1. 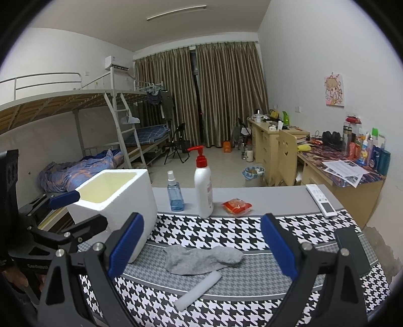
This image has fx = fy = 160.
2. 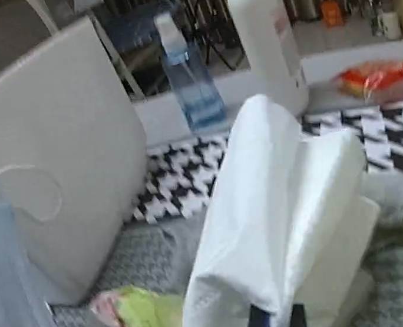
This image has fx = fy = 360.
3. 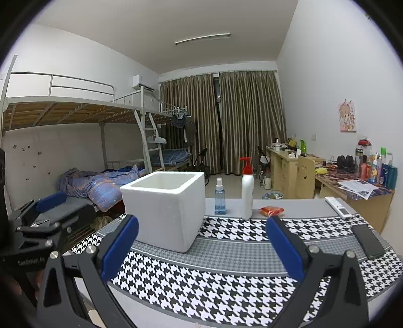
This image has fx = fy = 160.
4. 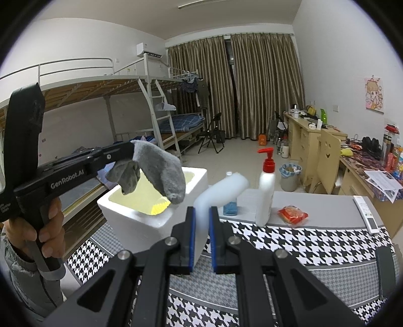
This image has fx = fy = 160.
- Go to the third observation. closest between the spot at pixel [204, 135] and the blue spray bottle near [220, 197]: blue spray bottle near [220, 197]
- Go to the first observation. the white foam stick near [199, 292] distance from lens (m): 0.214
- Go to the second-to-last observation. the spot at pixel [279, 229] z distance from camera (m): 0.088
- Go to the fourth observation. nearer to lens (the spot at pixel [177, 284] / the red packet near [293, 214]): spot at pixel [177, 284]
